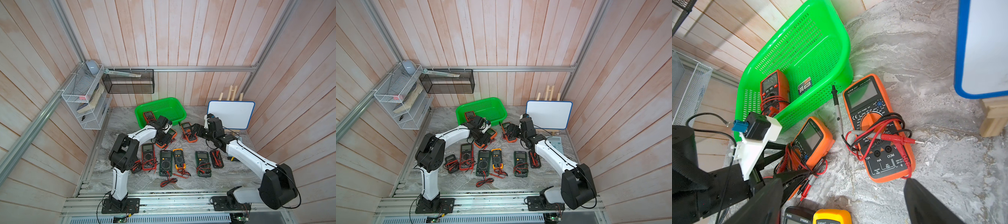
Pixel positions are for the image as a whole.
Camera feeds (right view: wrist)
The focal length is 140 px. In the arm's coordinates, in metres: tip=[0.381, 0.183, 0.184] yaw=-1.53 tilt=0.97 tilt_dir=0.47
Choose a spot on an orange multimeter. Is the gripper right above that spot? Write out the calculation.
Orange multimeter: at (813, 135)
Spot straight below the gripper: (892, 178)
Offset right in the image ≈ -0.148 m
Offset up in the image ≈ 0.072 m
Image right, in the arm's axes = (cos(yaw), sin(yaw)) = (cos(-1.53), sin(-1.53)) = (0.041, -0.999)
Image up, in the arm's axes = (-sin(yaw), cos(yaw)) = (0.999, 0.041)
Move = offset right × image right + offset up × image up = -0.148 × (0.041, -0.999) + 0.072 × (0.999, 0.041) = (0.066, 0.151) m
Goal = tip + move = (0.381, 0.183) + (0.066, 0.151) = (0.447, 0.334) m
Length of the move = √(0.066² + 0.151²) = 0.165 m
Lined up (within 0.02 m)? 0.165 ≥ 0.02, so no
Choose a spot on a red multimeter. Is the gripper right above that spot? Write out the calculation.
Red multimeter: at (773, 88)
Spot straight below the gripper: (892, 178)
Offset right in the image ≈ -0.306 m
Offset up in the image ≈ 0.213 m
Image right, in the arm's axes = (cos(yaw), sin(yaw)) = (cos(-1.53), sin(-1.53)) = (0.041, -0.999)
Image up, in the arm's axes = (-sin(yaw), cos(yaw)) = (0.999, 0.041)
Move = offset right × image right + offset up × image up = -0.306 × (0.041, -0.999) + 0.213 × (0.999, 0.041) = (0.200, 0.314) m
Goal = tip + move = (0.381, 0.183) + (0.200, 0.314) = (0.581, 0.497) m
Length of the move = √(0.200² + 0.314²) = 0.372 m
Lined up (within 0.02 m)? 0.372 ≥ 0.02, so no
